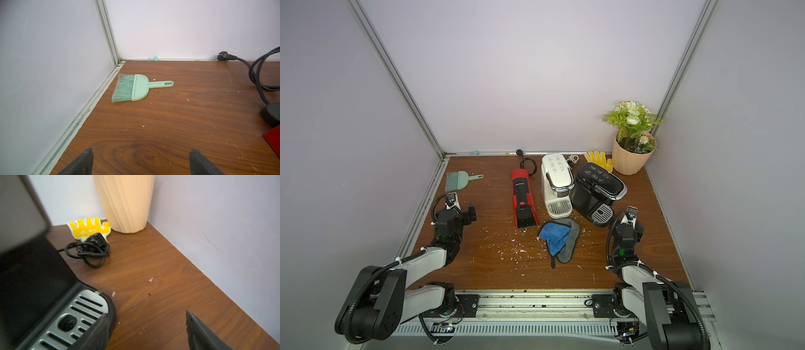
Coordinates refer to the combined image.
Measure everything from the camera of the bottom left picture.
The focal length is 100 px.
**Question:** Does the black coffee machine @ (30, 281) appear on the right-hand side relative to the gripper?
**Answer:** no

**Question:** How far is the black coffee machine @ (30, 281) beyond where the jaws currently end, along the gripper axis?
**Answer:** approximately 3.0 centimetres

